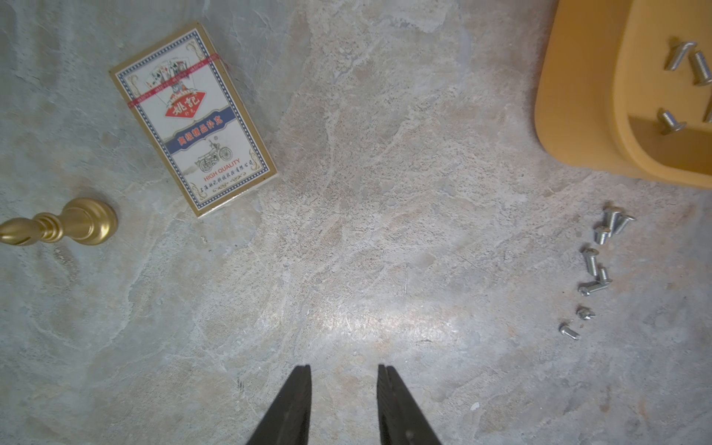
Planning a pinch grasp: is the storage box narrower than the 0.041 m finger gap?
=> No.
